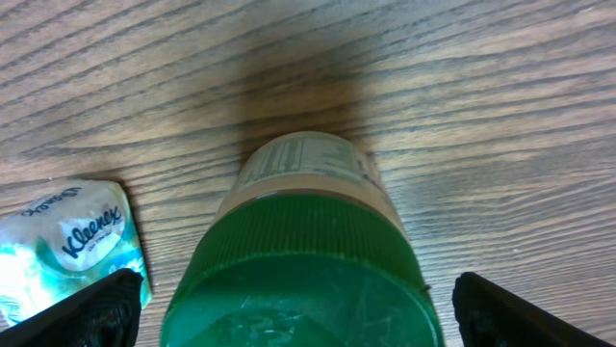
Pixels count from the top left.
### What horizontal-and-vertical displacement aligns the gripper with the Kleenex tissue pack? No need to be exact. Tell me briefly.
9 centimeters to the left and 0 centimeters up, roughly.

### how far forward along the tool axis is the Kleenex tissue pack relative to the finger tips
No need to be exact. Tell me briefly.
Around 2 centimeters forward.

